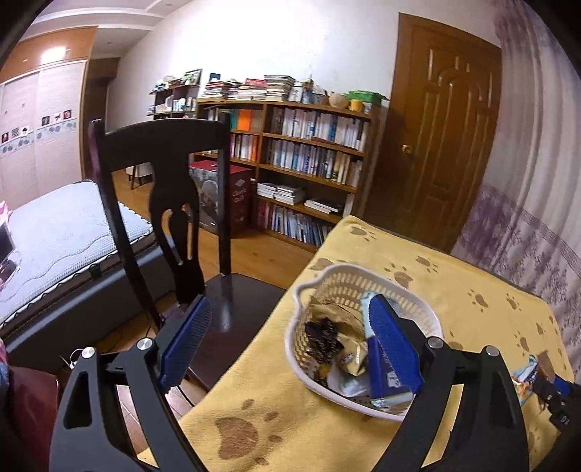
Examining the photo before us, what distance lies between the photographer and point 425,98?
1.115 m

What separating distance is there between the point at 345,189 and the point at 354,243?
1105mm

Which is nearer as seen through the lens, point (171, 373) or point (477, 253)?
point (171, 373)

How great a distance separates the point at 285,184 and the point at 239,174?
0.392 metres

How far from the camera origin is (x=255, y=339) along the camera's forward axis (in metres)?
0.227

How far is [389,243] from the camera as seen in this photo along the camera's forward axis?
46.1 cm

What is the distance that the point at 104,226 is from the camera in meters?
0.921

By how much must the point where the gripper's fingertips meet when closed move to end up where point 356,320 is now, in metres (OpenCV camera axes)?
(0.066, 0.046, 0.070)

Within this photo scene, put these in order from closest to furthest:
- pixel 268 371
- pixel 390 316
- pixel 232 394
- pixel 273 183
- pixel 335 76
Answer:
pixel 390 316 → pixel 232 394 → pixel 268 371 → pixel 335 76 → pixel 273 183

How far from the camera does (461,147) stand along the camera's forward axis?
1128 mm

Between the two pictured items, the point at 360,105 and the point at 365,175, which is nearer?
the point at 360,105

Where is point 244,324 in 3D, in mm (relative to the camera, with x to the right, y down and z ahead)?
(-126, 248, 596)

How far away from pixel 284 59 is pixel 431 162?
1426 millimetres

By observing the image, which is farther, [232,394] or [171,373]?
[232,394]

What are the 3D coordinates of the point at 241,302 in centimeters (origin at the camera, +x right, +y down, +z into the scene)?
(-14.6, 20.3, 66.5)

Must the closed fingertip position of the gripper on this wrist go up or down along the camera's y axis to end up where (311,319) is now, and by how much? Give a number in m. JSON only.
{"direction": "down", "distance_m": 0.040}

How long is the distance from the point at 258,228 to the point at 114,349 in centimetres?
148.8

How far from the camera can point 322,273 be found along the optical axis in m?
0.233

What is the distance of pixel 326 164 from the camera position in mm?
1514

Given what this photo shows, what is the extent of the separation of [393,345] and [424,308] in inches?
7.64

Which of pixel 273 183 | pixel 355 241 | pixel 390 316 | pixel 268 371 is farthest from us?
pixel 273 183

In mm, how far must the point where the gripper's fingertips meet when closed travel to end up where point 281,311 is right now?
154

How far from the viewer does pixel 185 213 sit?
548 millimetres

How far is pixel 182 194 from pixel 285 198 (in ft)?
3.992

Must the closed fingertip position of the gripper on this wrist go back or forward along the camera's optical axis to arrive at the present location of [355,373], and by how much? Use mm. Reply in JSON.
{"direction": "forward", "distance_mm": 33}

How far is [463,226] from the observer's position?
128.0 cm

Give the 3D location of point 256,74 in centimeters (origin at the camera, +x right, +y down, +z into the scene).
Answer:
(-28.7, -145.0, 159.6)
